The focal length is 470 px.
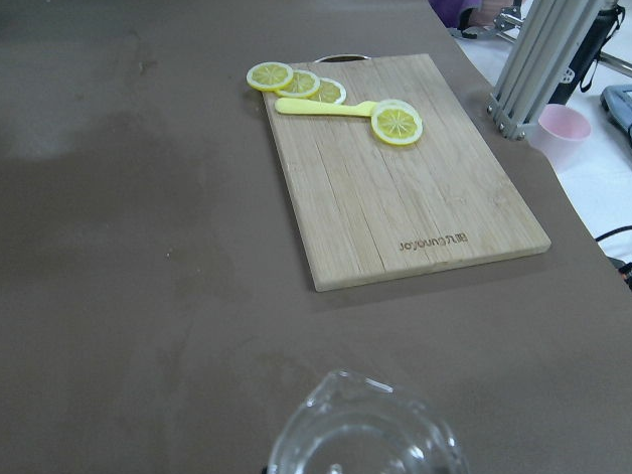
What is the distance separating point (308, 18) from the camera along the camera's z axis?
708 mm

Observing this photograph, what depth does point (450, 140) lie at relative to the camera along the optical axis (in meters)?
0.54

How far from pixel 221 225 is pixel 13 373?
20.8 cm

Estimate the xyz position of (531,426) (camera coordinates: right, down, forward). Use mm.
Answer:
(170, 149, 366)

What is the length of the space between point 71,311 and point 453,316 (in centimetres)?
33.0

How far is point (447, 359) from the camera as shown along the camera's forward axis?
15.47 inches

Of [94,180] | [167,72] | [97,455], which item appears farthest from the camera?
[167,72]

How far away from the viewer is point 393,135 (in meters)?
0.52

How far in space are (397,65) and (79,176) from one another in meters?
0.41

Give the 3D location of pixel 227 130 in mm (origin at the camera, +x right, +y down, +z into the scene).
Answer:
(-103, -125, 543)

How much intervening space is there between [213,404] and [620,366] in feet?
1.13

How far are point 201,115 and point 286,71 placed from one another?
117mm

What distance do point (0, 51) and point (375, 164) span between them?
509 millimetres

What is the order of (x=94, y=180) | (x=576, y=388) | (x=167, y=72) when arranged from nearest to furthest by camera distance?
1. (x=576, y=388)
2. (x=94, y=180)
3. (x=167, y=72)

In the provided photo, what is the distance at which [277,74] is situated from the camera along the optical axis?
573mm

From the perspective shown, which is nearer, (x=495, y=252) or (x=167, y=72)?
(x=495, y=252)

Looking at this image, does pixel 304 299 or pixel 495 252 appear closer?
pixel 304 299

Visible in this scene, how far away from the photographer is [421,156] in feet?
1.69

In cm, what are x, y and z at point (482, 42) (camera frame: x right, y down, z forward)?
(30.1, -35.1, 83.9)

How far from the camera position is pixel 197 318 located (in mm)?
398

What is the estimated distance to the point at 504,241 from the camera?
453mm

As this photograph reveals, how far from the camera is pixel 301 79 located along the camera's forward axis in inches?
22.46

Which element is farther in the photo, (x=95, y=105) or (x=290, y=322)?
(x=95, y=105)
